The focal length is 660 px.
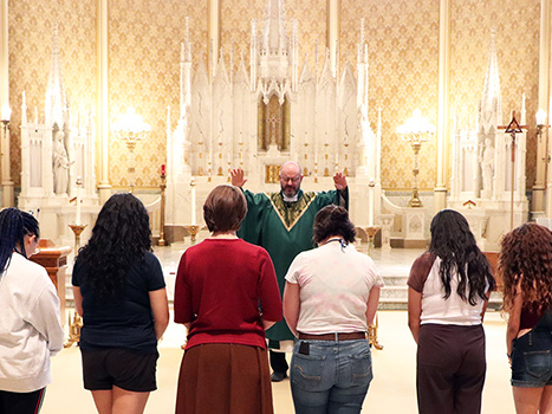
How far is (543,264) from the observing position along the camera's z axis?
2909 mm

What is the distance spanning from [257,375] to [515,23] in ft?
39.8

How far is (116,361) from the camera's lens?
105 inches

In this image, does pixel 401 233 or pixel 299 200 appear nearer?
pixel 299 200

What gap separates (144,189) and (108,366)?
11530mm

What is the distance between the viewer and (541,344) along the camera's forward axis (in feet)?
9.78

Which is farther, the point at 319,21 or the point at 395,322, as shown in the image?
the point at 319,21

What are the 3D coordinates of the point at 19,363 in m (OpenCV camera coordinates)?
(-0.96, 0.59, 2.45)

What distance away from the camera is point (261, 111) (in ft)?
43.6

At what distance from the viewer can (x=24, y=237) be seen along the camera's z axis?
8.31 feet

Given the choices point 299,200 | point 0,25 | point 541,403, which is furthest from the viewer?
point 0,25

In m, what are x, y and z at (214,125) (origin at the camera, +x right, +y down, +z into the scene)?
(-1.23, -1.62, 13.07)

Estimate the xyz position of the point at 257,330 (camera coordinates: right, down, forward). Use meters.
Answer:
(-0.07, 0.48, 2.58)

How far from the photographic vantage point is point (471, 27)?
13.5 metres

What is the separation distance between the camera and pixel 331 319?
2763 millimetres

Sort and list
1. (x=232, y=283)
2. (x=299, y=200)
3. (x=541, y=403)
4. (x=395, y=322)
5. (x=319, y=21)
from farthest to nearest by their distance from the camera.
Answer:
(x=319, y=21) > (x=395, y=322) > (x=299, y=200) > (x=541, y=403) > (x=232, y=283)

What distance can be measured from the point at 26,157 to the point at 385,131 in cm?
737

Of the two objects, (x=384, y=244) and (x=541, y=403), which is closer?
(x=541, y=403)

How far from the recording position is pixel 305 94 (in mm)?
13134

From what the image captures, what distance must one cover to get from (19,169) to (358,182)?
6.53 m

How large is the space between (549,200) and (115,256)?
36.6ft

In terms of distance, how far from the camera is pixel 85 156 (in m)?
12.8

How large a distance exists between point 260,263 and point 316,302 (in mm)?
361
